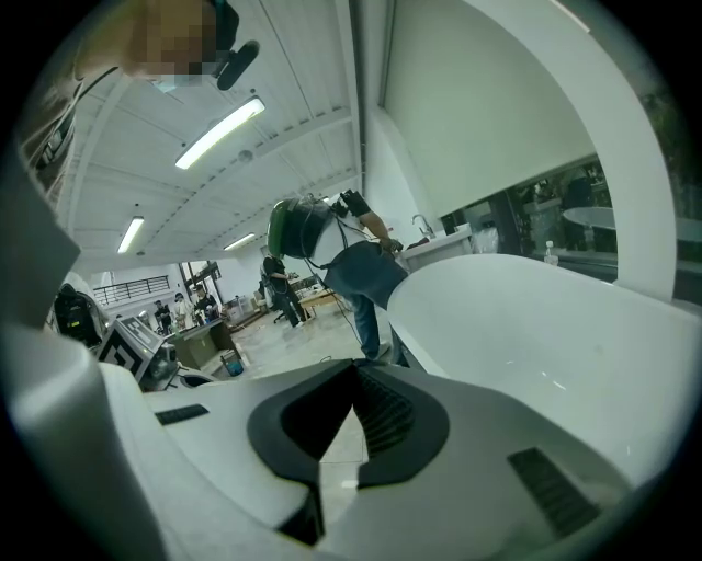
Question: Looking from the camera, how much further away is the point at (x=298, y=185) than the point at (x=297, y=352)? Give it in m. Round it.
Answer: 1.6

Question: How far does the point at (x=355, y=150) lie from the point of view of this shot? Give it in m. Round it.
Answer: 2.7

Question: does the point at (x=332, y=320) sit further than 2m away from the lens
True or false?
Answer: True

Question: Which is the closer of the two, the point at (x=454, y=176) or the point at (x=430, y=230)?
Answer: point at (x=454, y=176)

